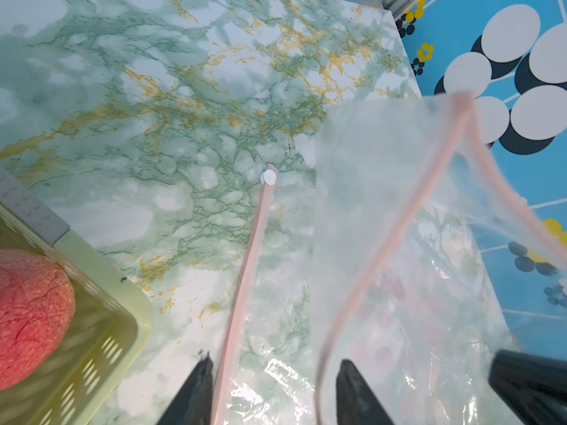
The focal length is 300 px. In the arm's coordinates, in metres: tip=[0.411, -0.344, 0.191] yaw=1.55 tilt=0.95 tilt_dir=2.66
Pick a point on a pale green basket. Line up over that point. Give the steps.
Pale green basket: pixel (26, 422)
Where the gripper would land: (150, 344)
Offset right in the picture ≈ -0.068 m
Offset up in the picture ≈ -0.038 m
Picture right, in the arm's axes = (cos(yaw), sin(yaw)) = (cos(1.55), sin(1.55)) = (0.021, 1.000)
Picture up, in the arm's axes = (-sin(yaw), cos(yaw)) = (-1.000, 0.021)
Move = offset right × picture right + offset up × picture up = -0.068 × (0.021, 1.000) + (-0.038) × (-1.000, 0.021) = (0.037, -0.069) m
Goal = tip + move = (0.411, -0.344) + (0.037, -0.069) = (0.448, -0.413) m
Length of the move = √(0.037² + (-0.069)²) = 0.078 m
Lined up already (within 0.02 m)? 0.078 ≥ 0.02, so no
